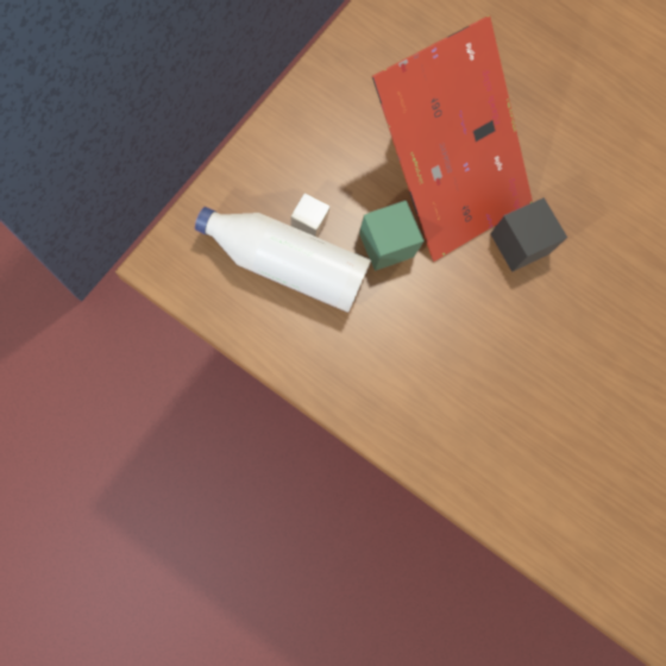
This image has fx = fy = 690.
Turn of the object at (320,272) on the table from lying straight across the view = 23 deg
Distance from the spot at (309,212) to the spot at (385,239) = 4 in
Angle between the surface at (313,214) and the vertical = 90 deg
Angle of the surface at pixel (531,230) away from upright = 90 deg
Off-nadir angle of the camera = 14 deg
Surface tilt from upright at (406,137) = 49 deg
